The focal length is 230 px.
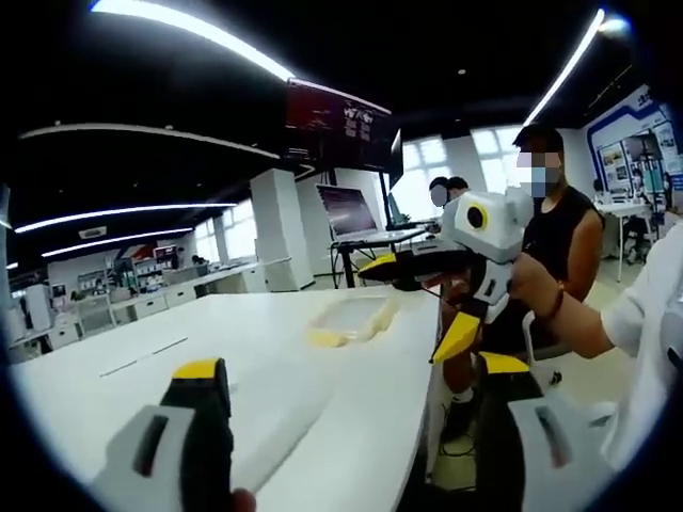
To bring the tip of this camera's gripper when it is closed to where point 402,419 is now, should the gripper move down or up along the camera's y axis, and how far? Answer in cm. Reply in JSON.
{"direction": "down", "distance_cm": 10.2}

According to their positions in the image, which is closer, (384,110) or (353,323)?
(353,323)

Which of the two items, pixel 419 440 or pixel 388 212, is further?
pixel 388 212

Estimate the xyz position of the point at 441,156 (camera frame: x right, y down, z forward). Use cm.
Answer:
(192.5, -203.2, 402.3)

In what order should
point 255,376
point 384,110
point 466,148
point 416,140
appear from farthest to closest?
point 416,140 → point 466,148 → point 384,110 → point 255,376

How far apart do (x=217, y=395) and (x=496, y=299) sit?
8.19 inches

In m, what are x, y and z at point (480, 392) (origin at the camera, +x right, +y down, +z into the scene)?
(0.054, 0.056, 0.067)

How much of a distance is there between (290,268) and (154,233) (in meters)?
4.344

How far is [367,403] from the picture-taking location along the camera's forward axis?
0.198 metres

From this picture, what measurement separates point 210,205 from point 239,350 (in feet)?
18.512

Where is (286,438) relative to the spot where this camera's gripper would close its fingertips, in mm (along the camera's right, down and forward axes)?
(-56, 125, 31)

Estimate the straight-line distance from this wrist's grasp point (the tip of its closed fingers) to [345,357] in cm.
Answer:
20.8

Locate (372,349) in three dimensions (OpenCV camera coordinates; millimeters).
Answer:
(38, 141, 315)

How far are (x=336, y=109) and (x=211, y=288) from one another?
3361mm

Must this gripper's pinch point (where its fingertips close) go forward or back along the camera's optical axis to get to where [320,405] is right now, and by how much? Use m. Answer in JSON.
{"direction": "forward", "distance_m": 0.082}

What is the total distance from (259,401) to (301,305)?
1.362 feet

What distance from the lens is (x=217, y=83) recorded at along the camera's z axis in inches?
62.89

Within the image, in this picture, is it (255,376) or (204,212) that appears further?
(204,212)

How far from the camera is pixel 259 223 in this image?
4.425 metres

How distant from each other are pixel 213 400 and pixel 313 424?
0.528 feet

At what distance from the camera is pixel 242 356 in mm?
349

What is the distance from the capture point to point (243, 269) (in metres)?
2.949

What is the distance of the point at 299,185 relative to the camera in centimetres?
494.8

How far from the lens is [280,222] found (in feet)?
13.886

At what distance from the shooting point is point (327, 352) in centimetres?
33.1

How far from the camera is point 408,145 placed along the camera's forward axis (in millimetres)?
4267

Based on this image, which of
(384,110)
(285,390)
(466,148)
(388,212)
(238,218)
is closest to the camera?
(285,390)
